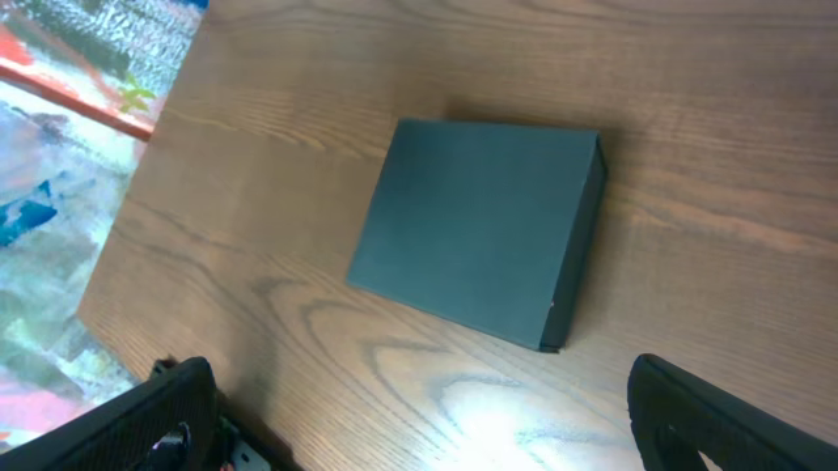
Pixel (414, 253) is 85 millimeters above the work surface.
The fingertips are 333 millimeters off the work surface.
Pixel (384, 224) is 84 millimeters above the work surface.
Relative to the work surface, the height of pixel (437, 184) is 85 millimeters.
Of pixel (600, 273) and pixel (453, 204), pixel (600, 273) is lower.
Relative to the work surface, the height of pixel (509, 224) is 85 millimeters.
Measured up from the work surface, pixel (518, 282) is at 86 millimeters.
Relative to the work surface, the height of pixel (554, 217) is 85 millimeters.
